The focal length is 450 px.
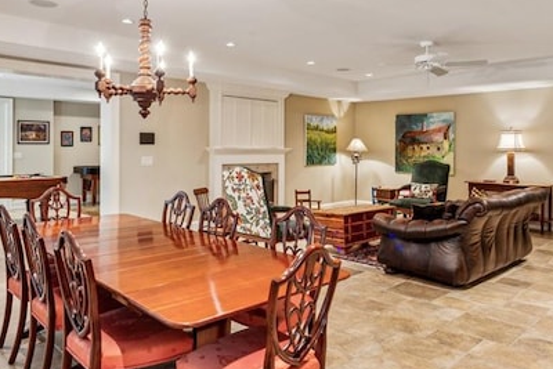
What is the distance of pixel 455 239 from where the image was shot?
4.34 meters

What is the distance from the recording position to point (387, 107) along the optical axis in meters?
9.51

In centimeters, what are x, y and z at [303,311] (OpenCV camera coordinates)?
(10, 50, 184)

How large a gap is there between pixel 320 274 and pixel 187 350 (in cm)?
75

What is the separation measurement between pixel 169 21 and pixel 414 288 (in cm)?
356

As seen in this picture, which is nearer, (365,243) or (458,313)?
(458,313)

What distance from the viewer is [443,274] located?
442cm

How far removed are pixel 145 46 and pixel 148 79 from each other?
0.21 meters

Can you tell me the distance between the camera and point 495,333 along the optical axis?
3408 millimetres

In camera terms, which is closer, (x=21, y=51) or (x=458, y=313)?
(x=458, y=313)

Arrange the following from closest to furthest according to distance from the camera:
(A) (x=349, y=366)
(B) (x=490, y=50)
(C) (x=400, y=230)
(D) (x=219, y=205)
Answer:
(A) (x=349, y=366), (D) (x=219, y=205), (C) (x=400, y=230), (B) (x=490, y=50)

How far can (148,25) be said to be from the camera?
277 centimetres

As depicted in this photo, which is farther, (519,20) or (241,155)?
(241,155)

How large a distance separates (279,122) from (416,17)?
395 cm

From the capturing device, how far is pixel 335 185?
9.73 m

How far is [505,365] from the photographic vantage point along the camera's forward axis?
9.65 feet

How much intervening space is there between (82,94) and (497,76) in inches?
304

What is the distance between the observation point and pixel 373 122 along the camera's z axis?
32.1 ft

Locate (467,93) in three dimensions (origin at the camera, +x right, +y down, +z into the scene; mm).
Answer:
(3450, -1669, 8265)

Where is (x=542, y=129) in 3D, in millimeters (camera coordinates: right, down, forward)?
(4343, -926, 7603)

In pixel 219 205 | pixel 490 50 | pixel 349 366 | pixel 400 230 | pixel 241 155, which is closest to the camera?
pixel 349 366

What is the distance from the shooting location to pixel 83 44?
189 inches

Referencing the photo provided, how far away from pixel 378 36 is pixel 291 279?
4.27 meters
